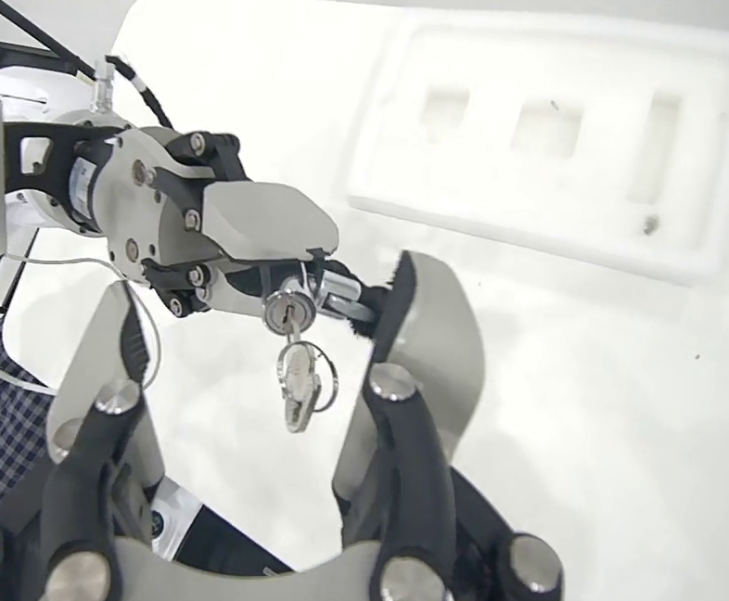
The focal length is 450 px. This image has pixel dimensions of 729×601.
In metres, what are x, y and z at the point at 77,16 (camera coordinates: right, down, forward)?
(-1.057, -1.075, 1.397)

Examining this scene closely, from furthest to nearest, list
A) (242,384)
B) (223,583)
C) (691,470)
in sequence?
(242,384)
(691,470)
(223,583)

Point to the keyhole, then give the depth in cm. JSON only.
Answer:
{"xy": [289, 313], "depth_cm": 15.7}

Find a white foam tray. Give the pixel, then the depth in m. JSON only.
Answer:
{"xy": [556, 145], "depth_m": 0.427}

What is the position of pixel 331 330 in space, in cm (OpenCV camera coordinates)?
(-3.8, 3.2, 47.7)

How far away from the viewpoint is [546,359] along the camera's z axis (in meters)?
0.440

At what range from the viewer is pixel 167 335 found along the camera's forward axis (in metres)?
0.516

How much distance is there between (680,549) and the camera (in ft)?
1.328

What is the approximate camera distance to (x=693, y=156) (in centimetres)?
40.2

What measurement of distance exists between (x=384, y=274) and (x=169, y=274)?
11.79 inches

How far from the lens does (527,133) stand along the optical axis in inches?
17.05

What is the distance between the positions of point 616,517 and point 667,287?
0.200 meters

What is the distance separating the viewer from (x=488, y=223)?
1.379 feet

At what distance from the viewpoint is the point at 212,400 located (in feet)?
1.626

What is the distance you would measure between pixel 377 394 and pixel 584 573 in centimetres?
42.8

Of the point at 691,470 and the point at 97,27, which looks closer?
the point at 691,470

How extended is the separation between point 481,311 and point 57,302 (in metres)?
0.555

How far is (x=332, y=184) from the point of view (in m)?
0.495

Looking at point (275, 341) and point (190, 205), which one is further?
point (275, 341)
